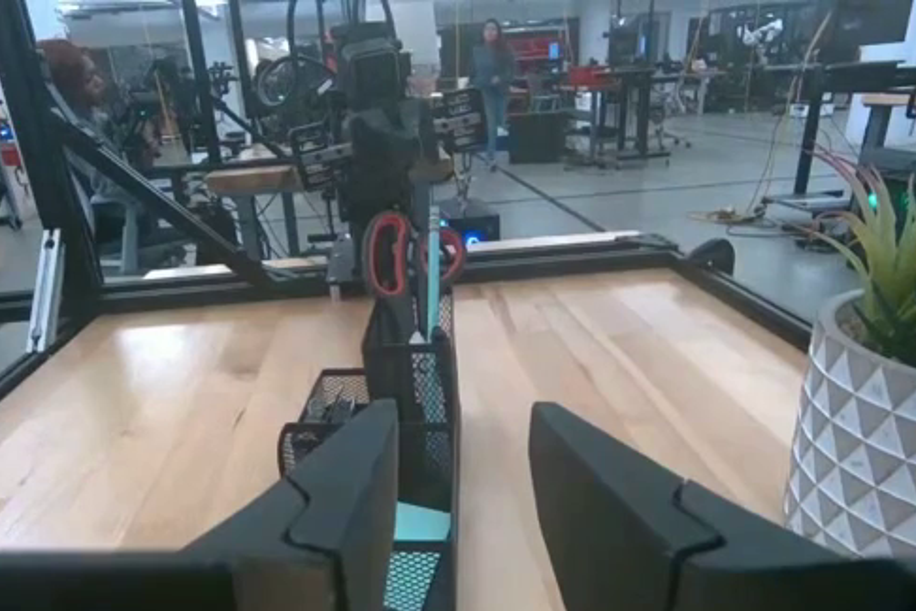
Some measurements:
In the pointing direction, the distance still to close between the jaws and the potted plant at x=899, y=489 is 106 millimetres.
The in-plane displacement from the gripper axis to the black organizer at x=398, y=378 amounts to 18 millimetres left and 89 millimetres down.
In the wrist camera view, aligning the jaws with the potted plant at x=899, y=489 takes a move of 182 millimetres right and 84 millimetres down.
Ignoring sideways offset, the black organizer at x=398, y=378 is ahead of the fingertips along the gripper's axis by 225 millimetres.
